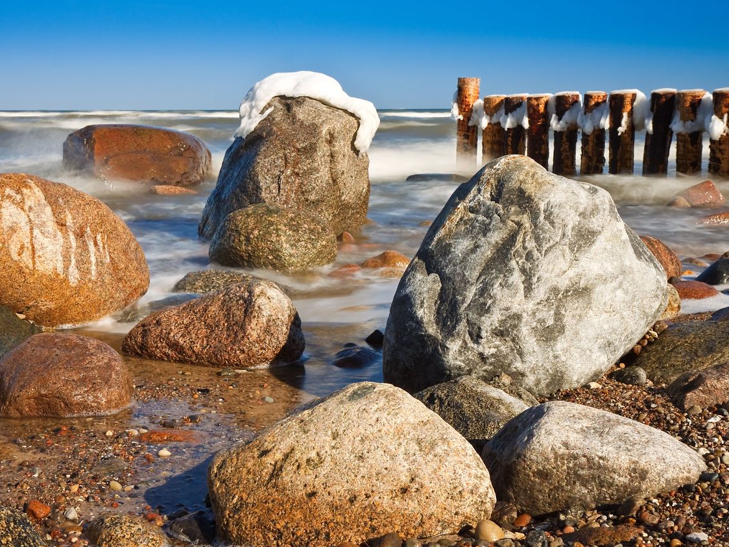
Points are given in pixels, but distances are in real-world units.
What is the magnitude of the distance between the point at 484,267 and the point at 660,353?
1.29 metres

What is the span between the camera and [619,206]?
13844 mm

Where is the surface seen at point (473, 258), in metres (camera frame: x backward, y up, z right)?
(-4.65, 0.08, 0.60)

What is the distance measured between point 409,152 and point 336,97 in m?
14.3

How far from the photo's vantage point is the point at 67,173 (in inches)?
636

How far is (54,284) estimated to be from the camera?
601cm

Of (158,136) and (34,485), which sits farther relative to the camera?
(158,136)

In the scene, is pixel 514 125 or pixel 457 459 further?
pixel 514 125

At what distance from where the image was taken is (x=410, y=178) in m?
17.5

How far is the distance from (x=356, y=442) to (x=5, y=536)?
50.5 inches

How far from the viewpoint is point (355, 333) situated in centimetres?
644

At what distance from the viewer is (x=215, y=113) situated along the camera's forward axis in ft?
170

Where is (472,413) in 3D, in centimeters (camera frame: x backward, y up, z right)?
(-401, -67, 52)

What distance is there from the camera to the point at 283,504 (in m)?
3.14

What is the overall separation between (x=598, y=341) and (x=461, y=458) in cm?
166

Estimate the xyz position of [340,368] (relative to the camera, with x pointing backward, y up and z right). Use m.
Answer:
(-5.62, -0.64, -0.16)

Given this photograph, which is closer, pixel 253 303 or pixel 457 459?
pixel 457 459

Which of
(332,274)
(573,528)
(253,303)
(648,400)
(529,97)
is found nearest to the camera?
(573,528)

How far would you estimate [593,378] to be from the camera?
473 cm

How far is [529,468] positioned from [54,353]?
2776mm

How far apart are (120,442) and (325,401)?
1.33 m

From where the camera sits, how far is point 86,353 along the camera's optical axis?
4.75 m

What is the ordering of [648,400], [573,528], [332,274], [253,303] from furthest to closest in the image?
1. [332,274]
2. [253,303]
3. [648,400]
4. [573,528]
